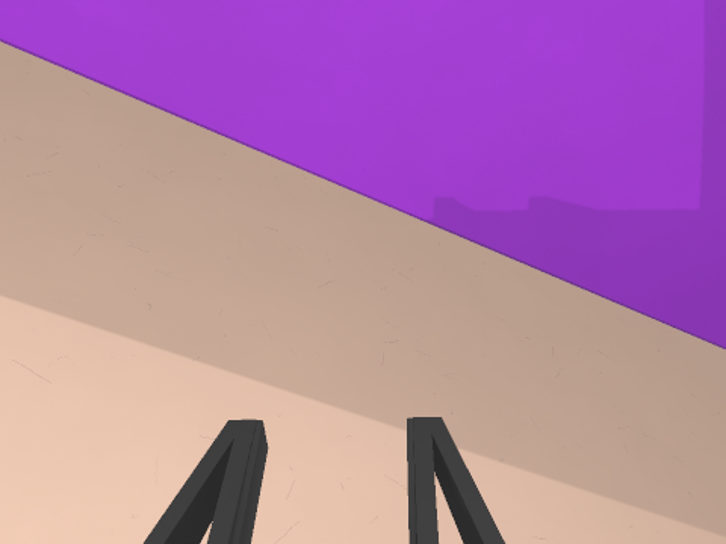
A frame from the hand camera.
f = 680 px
Would you say point (94, 171) or point (300, 502) is farther from the camera? Answer in a sentence. In this photo, of point (94, 171) and point (300, 502), the more distant one is point (94, 171).
Estimate the real-world distance between point (27, 207) and point (300, 502). Tell me briefly. From point (27, 207) to point (300, 502) it is 227 mm.
Point (89, 491) vs point (27, 207): is the first one farther from the camera? Write 1 for yes and 0 for no. 0
Give me the range from the camera to point (545, 410). Tell me briefly. The photo places point (545, 410) at a depth of 458 mm.
Estimate the camera's range to point (295, 286). Answer in a sentence. In this image, the depth of point (295, 286) is roughly 446 mm.
need distance point (545, 410) to point (223, 256)
Tell me briefly. From point (545, 410) to point (223, 256) it is 237 mm.
